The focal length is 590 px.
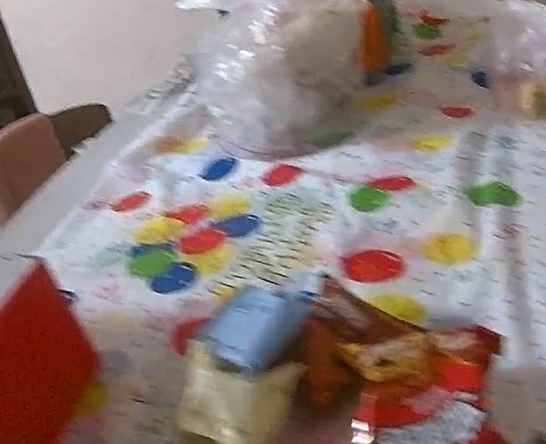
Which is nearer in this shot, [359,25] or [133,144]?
[359,25]

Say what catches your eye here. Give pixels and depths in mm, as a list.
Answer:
- red box [32,347]: 375 mm
- big red packet [418,433]: 296 mm

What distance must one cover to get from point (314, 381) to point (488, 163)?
0.33 m

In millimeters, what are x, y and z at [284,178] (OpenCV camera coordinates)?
(11, -46, 616)

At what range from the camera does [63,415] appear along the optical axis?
395 mm

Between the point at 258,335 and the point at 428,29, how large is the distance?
2.325 feet

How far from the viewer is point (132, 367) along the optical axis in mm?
434

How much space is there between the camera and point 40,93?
1369 millimetres

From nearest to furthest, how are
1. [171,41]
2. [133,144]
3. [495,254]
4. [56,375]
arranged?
[56,375]
[495,254]
[133,144]
[171,41]

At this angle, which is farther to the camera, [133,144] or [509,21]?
[133,144]

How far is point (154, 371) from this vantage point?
424mm

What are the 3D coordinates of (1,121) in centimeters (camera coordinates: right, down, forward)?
(-156.7, -64.7, 320.5)

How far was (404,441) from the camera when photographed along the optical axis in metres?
0.30

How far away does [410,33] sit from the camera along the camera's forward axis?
2.928ft

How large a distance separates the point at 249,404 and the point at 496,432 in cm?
13.8

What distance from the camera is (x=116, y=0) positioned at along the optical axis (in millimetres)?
1174

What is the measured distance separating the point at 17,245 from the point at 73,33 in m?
0.76

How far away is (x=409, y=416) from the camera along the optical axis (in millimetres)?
302
